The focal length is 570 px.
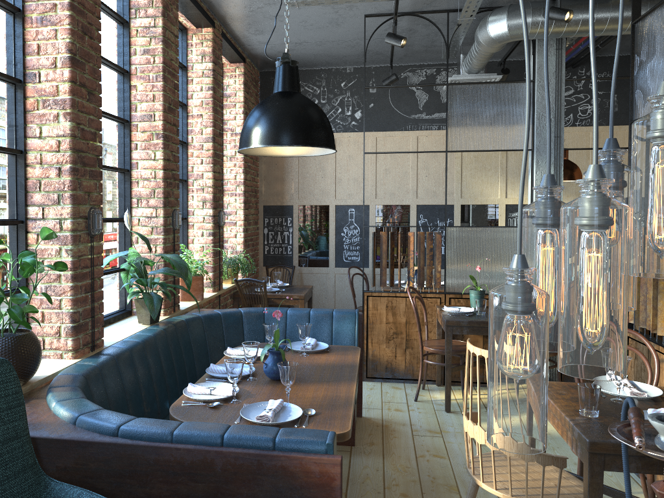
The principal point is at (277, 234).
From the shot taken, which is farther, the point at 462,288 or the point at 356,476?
the point at 462,288

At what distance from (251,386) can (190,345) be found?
1072mm

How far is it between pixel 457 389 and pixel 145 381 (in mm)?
3019

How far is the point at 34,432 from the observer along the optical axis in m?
1.95

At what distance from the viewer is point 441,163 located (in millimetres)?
6758

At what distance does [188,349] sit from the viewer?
3.81 m

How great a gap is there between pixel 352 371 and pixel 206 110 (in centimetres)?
292

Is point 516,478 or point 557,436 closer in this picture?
point 516,478

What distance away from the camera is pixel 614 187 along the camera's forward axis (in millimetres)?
865

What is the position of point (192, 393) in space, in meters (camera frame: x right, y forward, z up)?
(-0.41, 2.75, -0.77)

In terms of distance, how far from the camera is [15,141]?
279 centimetres

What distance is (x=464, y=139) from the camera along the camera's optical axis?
199 inches

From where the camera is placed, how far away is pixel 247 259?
257 inches

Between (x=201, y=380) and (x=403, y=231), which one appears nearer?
(x=201, y=380)

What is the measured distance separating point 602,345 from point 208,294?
4.52 m

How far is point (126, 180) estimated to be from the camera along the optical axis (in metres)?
4.00

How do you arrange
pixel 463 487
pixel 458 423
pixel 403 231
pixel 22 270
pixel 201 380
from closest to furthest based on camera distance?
pixel 22 270 → pixel 201 380 → pixel 463 487 → pixel 458 423 → pixel 403 231

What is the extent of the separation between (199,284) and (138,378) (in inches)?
66.4

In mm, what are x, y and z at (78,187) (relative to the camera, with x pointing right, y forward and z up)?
(-990, 2842, 231)

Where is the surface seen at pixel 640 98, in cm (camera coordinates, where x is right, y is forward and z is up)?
(213, 336, 80)

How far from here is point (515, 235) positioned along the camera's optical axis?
5001mm

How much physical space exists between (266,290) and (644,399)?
11.3 feet

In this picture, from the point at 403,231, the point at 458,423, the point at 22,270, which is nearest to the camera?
the point at 22,270
